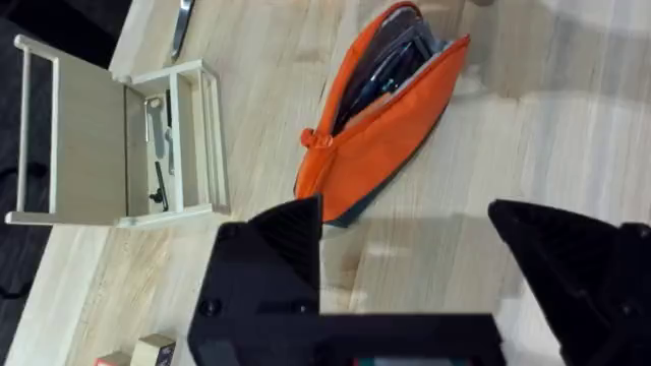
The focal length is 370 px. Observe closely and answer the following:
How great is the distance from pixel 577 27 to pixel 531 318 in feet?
0.990

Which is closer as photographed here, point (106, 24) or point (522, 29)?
point (522, 29)

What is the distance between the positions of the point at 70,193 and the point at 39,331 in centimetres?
23.3

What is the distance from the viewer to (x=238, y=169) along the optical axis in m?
0.446

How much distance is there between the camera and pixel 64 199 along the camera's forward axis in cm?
35.9

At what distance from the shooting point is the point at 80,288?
1.529 ft

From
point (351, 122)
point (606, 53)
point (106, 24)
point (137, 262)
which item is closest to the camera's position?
point (351, 122)

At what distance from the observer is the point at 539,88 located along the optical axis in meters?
0.385

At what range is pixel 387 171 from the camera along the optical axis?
372 mm

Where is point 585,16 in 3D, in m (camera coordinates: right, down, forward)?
(0.275, -0.179, 0.388)

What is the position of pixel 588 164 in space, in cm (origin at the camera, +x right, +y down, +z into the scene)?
(26.1, -2.2, 36.3)

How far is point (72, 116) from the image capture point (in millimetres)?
385

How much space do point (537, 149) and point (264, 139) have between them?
0.972 ft

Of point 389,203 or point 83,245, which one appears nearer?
point 389,203

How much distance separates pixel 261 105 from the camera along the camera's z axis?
45.5 centimetres

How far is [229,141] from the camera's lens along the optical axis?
456 mm

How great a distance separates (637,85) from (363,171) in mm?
284

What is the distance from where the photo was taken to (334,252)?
0.403 meters

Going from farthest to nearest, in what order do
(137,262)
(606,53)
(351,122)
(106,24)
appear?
(106,24)
(137,262)
(606,53)
(351,122)

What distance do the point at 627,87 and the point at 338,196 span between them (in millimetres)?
307

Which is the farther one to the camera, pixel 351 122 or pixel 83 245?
pixel 83 245

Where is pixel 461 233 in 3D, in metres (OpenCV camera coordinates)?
(0.141, 0.047, 0.377)

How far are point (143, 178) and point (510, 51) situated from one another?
0.445 metres
